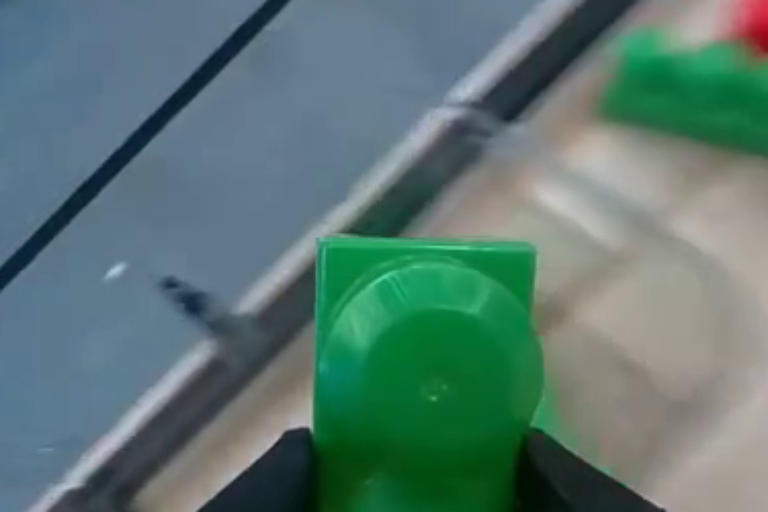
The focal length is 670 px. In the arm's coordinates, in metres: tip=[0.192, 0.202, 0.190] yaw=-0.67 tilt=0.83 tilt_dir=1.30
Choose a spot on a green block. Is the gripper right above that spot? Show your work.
Green block: at (424, 467)
Where the gripper would land: (413, 465)
Gap right in the image ≈ 0.008 m
Gap up in the image ≈ -0.005 m
Image right, in the arm's axes = (cos(yaw), sin(yaw)) = (cos(-0.67), sin(-0.67)) = (0.784, -0.621)
Image up, in the arm's axes = (-sin(yaw), cos(yaw)) = (0.621, 0.784)
Move = gap right × image right + gap up × image up = 0.008 × (0.784, -0.621) + (-0.005) × (0.621, 0.784) = (0.003, -0.009) m
Target = tip + move = (0.192, 0.202) + (0.003, -0.009) = (0.195, 0.193) m
Length of the move = √(0.003² + (-0.009)²) = 0.009 m
Lined up (within 0.02 m)? 0.009 < 0.02, so yes
